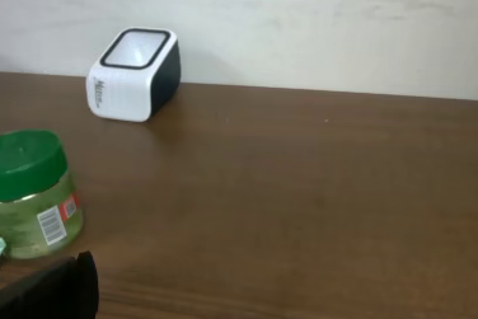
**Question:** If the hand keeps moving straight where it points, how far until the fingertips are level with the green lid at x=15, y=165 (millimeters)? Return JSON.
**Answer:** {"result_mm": 183}

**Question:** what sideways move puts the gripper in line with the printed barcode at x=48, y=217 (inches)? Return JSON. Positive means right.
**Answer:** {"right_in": -7.3}

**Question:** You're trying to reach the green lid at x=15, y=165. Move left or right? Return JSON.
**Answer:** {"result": "left"}

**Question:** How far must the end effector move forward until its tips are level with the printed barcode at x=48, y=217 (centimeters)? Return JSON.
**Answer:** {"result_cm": 18.5}

